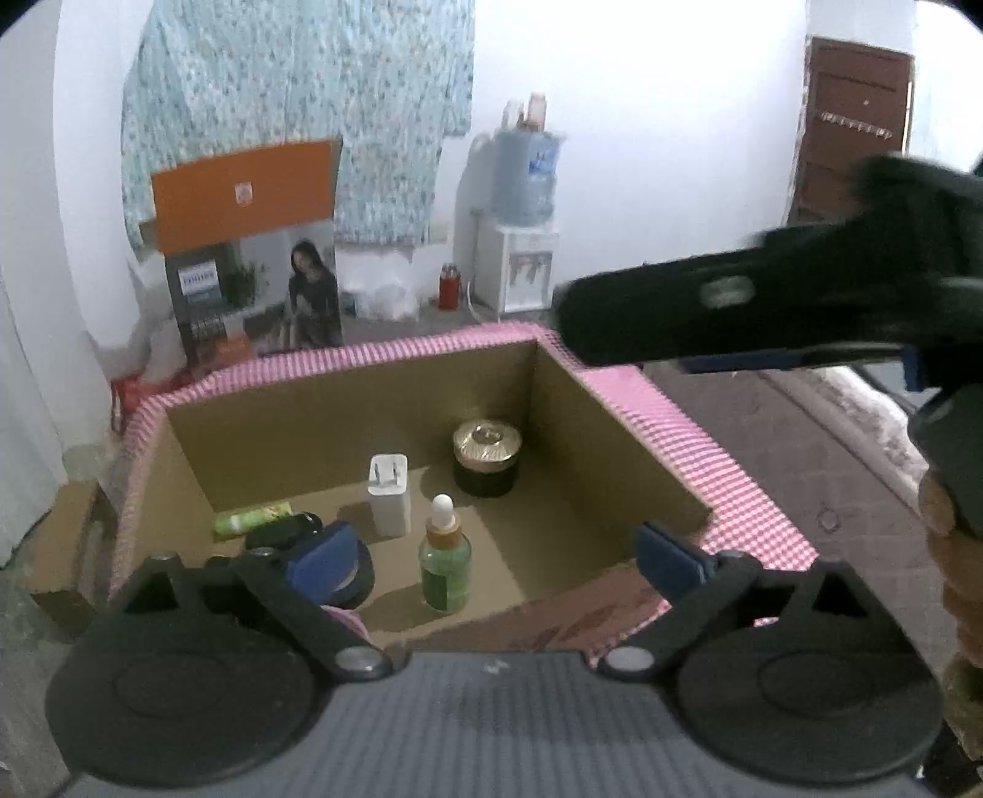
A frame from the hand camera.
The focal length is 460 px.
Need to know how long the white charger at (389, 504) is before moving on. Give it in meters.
Approximately 0.068 meters
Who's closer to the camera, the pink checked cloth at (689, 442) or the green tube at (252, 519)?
The green tube
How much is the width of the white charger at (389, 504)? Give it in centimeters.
Approximately 2.9 centimeters
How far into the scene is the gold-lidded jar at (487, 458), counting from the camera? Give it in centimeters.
Approximately 37.2 centimeters
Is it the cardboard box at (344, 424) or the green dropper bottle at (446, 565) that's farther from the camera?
The cardboard box
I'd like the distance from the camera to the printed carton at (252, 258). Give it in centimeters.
Approximately 98.4 centimeters
